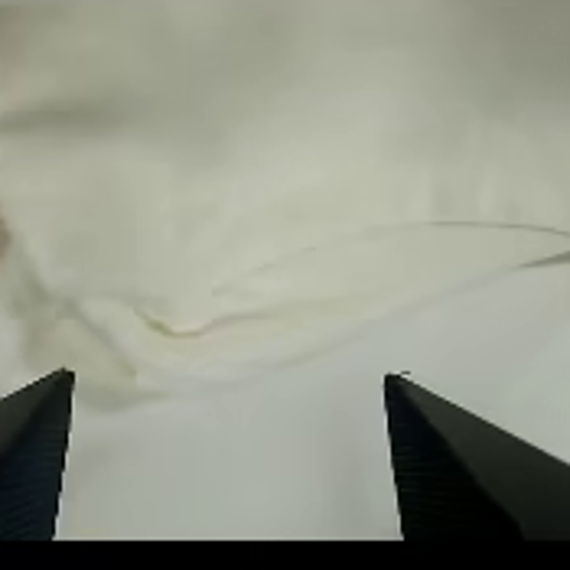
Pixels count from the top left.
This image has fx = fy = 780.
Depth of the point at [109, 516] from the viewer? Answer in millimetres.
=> approximately 242 mm
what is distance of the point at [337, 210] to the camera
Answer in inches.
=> approximately 9.0 in
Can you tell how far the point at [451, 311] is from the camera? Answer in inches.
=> approximately 10.8 in
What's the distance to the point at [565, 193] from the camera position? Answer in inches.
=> approximately 10.8 in
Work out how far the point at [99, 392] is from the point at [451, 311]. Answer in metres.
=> approximately 0.125 m
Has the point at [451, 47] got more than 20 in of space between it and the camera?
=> nope
